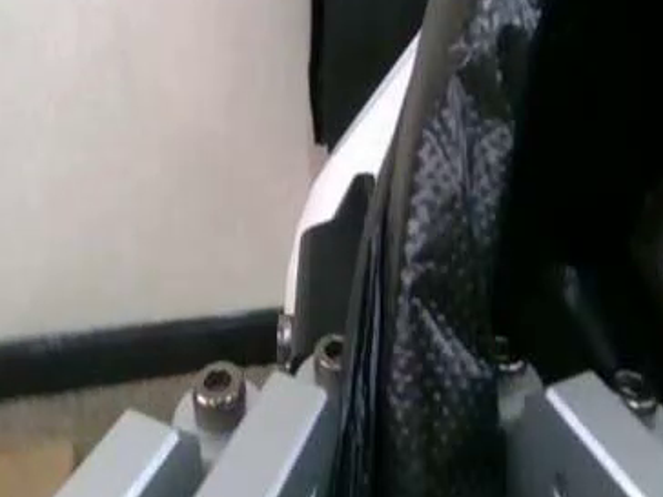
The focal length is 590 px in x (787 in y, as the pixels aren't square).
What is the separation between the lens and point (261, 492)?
0.07m

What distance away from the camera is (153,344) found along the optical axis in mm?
520

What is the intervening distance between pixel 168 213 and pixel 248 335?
123mm

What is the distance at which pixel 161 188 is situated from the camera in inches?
17.45

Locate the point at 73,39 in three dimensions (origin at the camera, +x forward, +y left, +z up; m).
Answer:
(0.377, 0.167, 0.102)

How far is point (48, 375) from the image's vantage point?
515mm

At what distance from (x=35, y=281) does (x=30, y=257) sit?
0.02 meters

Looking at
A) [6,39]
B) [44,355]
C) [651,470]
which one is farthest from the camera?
[44,355]

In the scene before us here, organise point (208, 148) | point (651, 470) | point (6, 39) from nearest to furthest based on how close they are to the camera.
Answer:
point (651, 470), point (6, 39), point (208, 148)

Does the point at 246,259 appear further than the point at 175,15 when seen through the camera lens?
Yes

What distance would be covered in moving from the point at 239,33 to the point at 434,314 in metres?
0.34

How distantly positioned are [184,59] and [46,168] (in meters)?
0.12

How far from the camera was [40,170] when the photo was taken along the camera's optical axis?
420 millimetres

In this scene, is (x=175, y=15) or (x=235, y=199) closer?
(x=175, y=15)

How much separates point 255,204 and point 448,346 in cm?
38.9

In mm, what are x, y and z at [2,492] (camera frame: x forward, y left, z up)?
(409, 226, -126)

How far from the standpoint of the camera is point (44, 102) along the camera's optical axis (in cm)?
39.5

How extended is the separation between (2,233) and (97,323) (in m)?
0.10

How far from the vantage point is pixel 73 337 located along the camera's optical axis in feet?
1.65

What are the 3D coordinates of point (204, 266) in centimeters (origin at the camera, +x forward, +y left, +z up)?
(48.9, 10.4, -1.1)

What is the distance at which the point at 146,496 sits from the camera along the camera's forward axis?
0.07 m

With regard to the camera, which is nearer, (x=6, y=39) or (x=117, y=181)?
(x=6, y=39)

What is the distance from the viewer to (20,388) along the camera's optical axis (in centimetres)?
51.4
